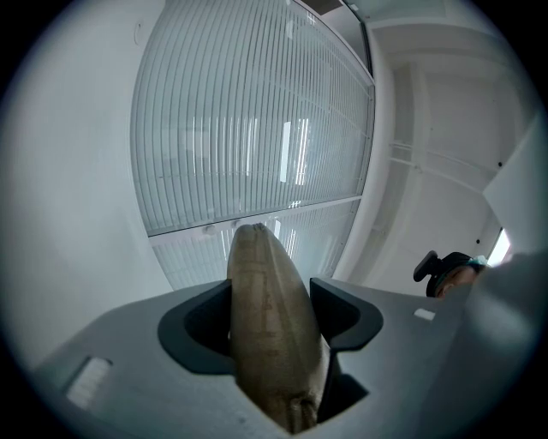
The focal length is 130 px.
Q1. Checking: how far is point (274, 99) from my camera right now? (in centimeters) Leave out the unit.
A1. 36.9

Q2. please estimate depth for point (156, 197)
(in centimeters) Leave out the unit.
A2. 28.2

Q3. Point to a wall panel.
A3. (249, 145)

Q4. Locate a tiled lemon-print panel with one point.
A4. Tiled lemon-print panel not visible

